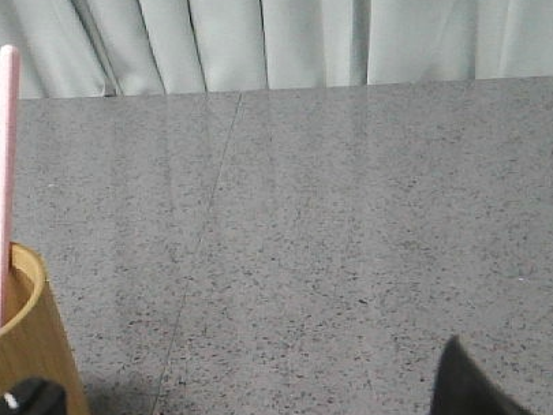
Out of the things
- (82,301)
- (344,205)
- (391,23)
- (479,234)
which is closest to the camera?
(82,301)

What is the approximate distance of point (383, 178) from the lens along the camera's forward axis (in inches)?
23.14

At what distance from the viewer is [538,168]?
0.585m

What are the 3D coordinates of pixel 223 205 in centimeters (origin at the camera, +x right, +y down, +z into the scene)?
(-4.5, -0.2, 56.8)

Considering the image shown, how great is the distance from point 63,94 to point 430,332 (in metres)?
0.543

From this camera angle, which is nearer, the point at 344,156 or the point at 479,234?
the point at 479,234

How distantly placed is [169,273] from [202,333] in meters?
0.073

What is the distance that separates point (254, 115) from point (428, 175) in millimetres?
206

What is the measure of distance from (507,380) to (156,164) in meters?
0.373

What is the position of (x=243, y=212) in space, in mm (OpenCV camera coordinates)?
(-27, 4, 556)

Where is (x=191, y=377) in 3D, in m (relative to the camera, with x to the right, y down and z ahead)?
(-0.052, 0.104, 0.404)

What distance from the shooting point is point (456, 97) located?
27.95 inches

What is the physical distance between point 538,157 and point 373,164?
13.8 cm

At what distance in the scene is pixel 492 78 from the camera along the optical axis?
0.743m

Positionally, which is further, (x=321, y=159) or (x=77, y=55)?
(x=77, y=55)

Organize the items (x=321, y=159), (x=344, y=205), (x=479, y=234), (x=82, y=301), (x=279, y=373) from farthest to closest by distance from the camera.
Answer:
(x=321, y=159) → (x=344, y=205) → (x=479, y=234) → (x=82, y=301) → (x=279, y=373)

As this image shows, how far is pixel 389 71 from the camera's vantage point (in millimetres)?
749

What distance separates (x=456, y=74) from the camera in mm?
751

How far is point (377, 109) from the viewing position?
701mm

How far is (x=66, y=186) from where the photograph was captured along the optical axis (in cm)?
61.1

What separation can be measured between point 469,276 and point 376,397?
13.0 centimetres

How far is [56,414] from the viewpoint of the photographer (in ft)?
0.348

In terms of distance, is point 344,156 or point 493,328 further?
point 344,156
